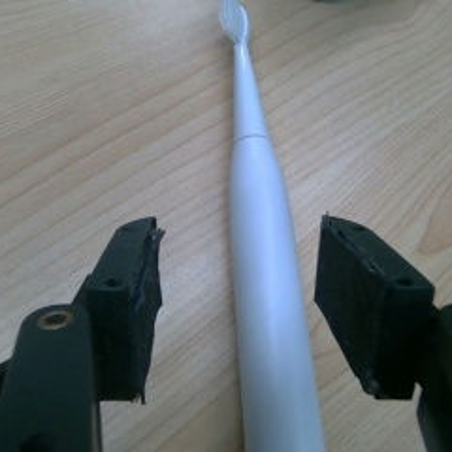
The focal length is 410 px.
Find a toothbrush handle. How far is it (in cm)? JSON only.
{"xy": [268, 283], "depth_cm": 14.2}
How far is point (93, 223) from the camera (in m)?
0.169
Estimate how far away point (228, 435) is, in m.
0.142
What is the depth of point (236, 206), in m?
0.159
